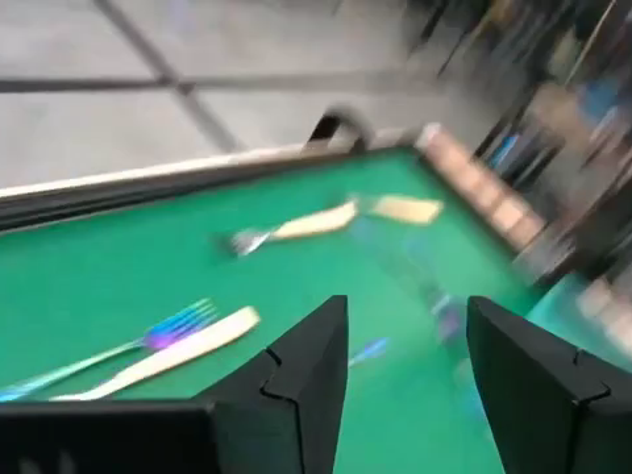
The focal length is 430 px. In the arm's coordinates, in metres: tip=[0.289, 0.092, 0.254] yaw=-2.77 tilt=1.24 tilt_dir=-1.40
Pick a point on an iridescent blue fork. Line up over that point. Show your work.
Iridescent blue fork: at (194, 317)
Where the gripper would land: below the picture
Gap right in the picture ≈ -0.039 m
Gap up in the picture ≈ 0.158 m
Picture right, in the arm's axes = (cos(yaw), sin(yaw)) = (cos(-2.77), sin(-2.77)) = (-0.932, -0.363)
Picture up, in the arm's axes = (-sin(yaw), cos(yaw)) = (0.363, -0.932)
Move = gap right × picture right + gap up × picture up = -0.039 × (-0.932, -0.363) + 0.158 × (0.363, -0.932) = (0.094, -0.133) m
New position = tip + move = (0.289, 0.092) + (0.094, -0.133) = (0.383, -0.041) m
Length of the move = √(0.094² + (-0.133)²) = 0.163 m
Lined up before the move (within 0.02 m)? 0.163 ≥ 0.02, so no
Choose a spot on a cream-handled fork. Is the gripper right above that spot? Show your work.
Cream-handled fork: at (225, 331)
Where the gripper would land: below the picture
Gap right in the picture ≈ -0.012 m
Gap up in the picture ≈ 0.149 m
Picture right, in the arm's axes = (cos(yaw), sin(yaw)) = (cos(-2.77), sin(-2.77)) = (-0.932, -0.363)
Picture up, in the arm's axes = (-sin(yaw), cos(yaw)) = (0.363, -0.932)
Move = gap right × picture right + gap up × picture up = -0.012 × (-0.932, -0.363) + 0.149 × (0.363, -0.932) = (0.065, -0.135) m
New position = tip + move = (0.289, 0.092) + (0.065, -0.135) = (0.354, -0.043) m
Length of the move = √(0.065² + (-0.135)²) = 0.150 m
Lined up (within 0.02 m)? 0.150 ≥ 0.02, so no
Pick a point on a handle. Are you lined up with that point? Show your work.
Handle: at (331, 219)
Where the gripper would land: below the picture
Gap right in the picture ≈ 0.073 m
Gap up in the picture ≈ 0.348 m
Picture right, in the arm's axes = (cos(yaw), sin(yaw)) = (cos(-2.77), sin(-2.77)) = (-0.932, -0.363)
Picture up, in the arm's axes = (-sin(yaw), cos(yaw)) = (0.363, -0.932)
Move = gap right × picture right + gap up × picture up = 0.073 × (-0.932, -0.363) + 0.348 × (0.363, -0.932) = (0.058, -0.351) m
New position = tip + move = (0.289, 0.092) + (0.058, -0.351) = (0.347, -0.259) m
Length of the move = √(0.058² + (-0.351)²) = 0.356 m
Lined up (within 0.02 m)? 0.356 ≥ 0.02, so no
